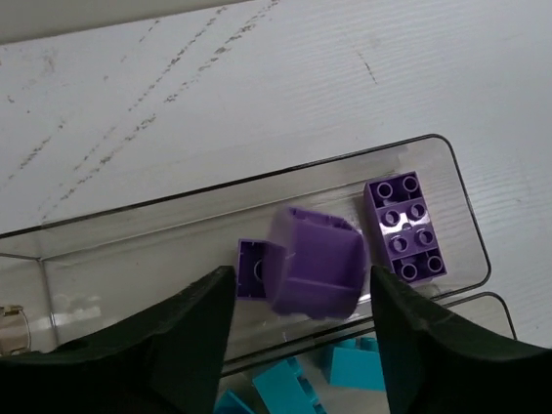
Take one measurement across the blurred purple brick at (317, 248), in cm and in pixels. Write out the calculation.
True span ≈ 4.3 cm
Opposite edges: (304, 315), (325, 213)
Span in pixels = √((325 - 304)² + (315 - 213)²) = 104 px
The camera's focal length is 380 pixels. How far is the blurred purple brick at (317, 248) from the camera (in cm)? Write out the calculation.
Distance = focal length × true span / span in pixels = 380 × 4.3 / 104 = 15.7 cm
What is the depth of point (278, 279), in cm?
15.5
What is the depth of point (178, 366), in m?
0.089
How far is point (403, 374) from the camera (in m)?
0.091
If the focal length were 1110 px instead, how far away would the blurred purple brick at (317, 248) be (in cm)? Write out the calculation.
Distance = focal length × true span / span in pixels = 1110 × 4.3 / 104 = 45.9 cm
